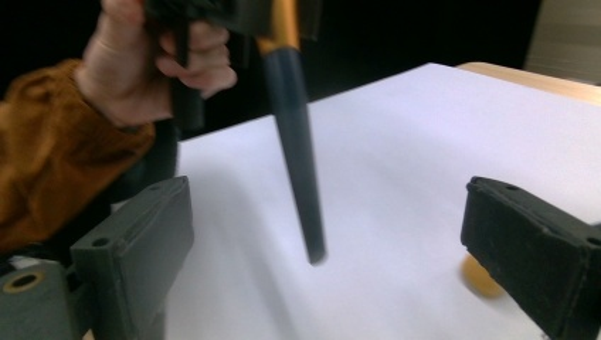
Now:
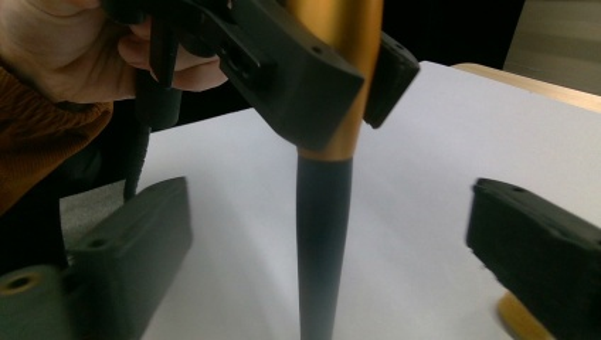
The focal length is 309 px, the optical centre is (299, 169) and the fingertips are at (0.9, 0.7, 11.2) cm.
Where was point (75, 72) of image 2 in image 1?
[129, 96]
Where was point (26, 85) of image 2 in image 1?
[98, 115]
